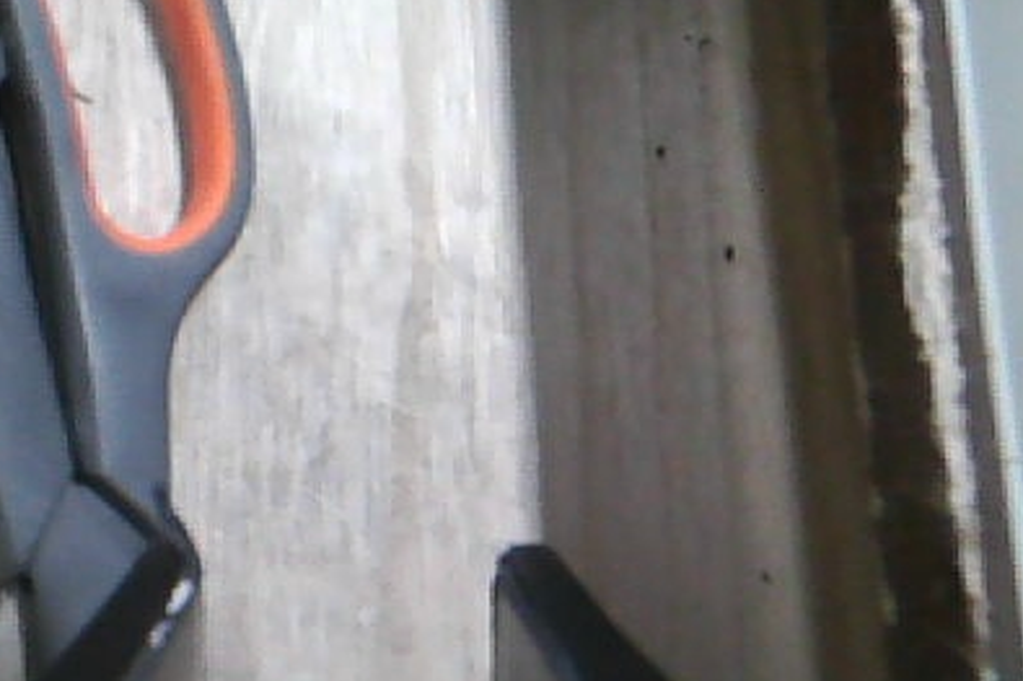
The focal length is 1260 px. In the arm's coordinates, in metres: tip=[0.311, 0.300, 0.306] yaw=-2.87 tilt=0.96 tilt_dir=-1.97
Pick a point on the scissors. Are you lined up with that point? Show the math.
Scissors: at (34, 314)
Going straight down, the gripper lands at: (37, 674)
Offset right in the picture ≈ -0.008 m
Offset up in the picture ≈ 0.045 m
Picture right, in the arm's axes = (cos(yaw), sin(yaw)) = (cos(-2.87), sin(-2.87)) = (-0.963, -0.268)
Picture up, in the arm's axes = (-sin(yaw), cos(yaw)) = (0.268, -0.963)
Move = offset right · picture right + offset up · picture up = -0.008 · (-0.963, -0.268) + 0.045 · (0.268, -0.963) = (0.020, -0.041) m
New position = tip + move = (0.311, 0.300) + (0.020, -0.041) = (0.331, 0.259) m
Distance to move = √(0.020² + (-0.041)²) = 0.046 m
Lined up (within 0.02 m)? 0.046 ≥ 0.02, so no
